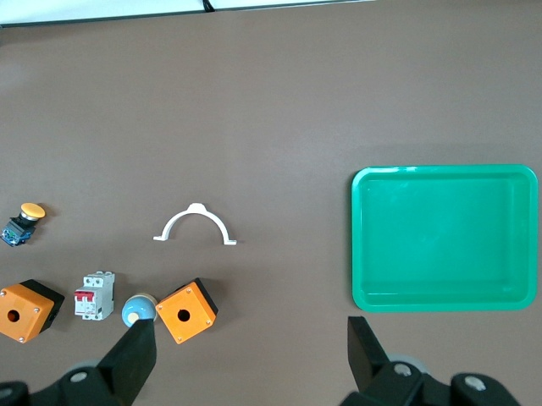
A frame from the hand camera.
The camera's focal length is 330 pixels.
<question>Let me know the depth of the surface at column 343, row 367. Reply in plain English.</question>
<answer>Along the camera's viewing axis, the surface at column 343, row 367 is 62.4 centimetres out.</answer>
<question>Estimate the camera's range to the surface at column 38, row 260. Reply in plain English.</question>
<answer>Seen from the camera, the surface at column 38, row 260 lies at a depth of 62.4 centimetres.</answer>
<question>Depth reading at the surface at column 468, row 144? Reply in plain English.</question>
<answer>From the viewpoint of this photo, the surface at column 468, row 144 is 60.2 centimetres away.</answer>
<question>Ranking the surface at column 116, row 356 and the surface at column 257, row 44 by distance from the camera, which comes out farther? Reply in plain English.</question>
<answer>Comparing the surface at column 116, row 356 with the surface at column 257, row 44, the object at greater depth is the surface at column 257, row 44.</answer>
